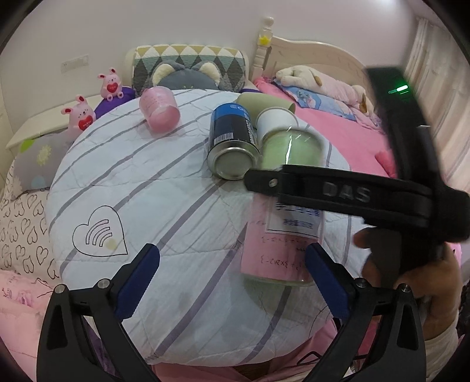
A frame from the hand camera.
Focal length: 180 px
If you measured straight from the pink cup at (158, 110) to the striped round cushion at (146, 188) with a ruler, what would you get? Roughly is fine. 5 inches.
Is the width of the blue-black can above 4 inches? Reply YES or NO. NO.
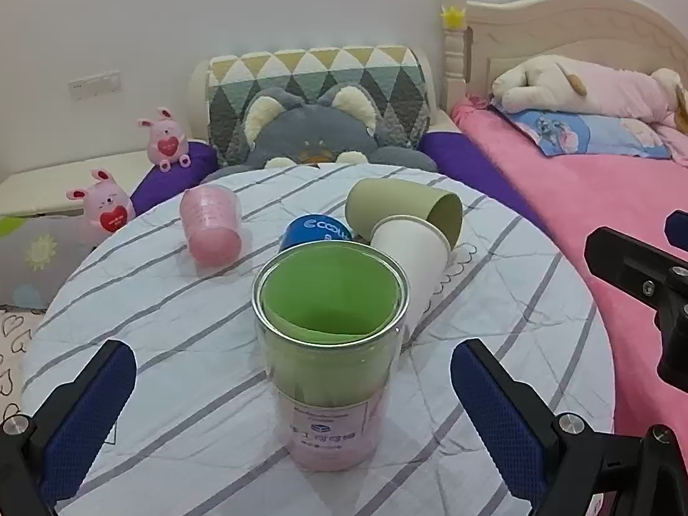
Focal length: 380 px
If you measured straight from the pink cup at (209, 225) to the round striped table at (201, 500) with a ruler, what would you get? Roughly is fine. 10 inches.
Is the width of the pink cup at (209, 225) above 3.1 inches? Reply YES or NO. NO.
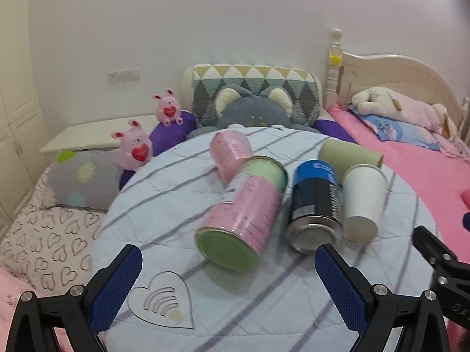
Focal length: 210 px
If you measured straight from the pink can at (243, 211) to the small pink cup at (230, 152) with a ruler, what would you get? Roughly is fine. 5 inches.
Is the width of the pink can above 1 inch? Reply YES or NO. YES.
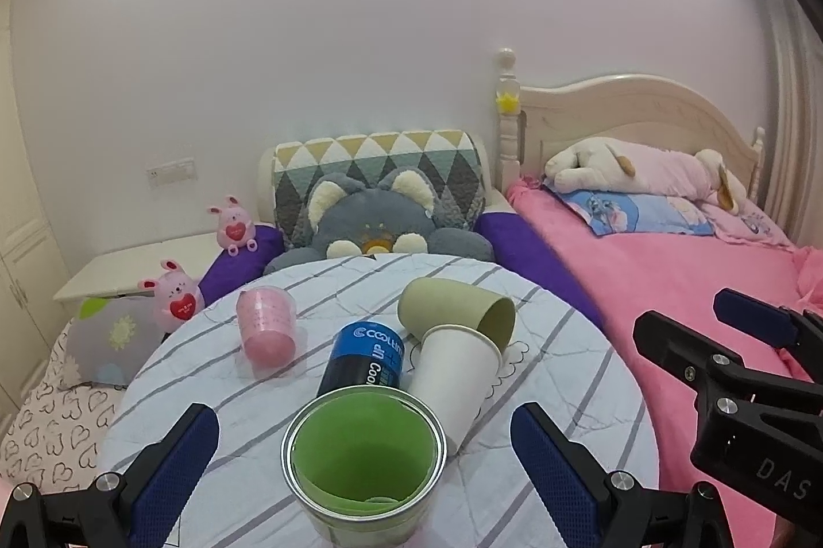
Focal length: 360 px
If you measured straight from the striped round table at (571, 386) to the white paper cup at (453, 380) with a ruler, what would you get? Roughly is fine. 5 inches.
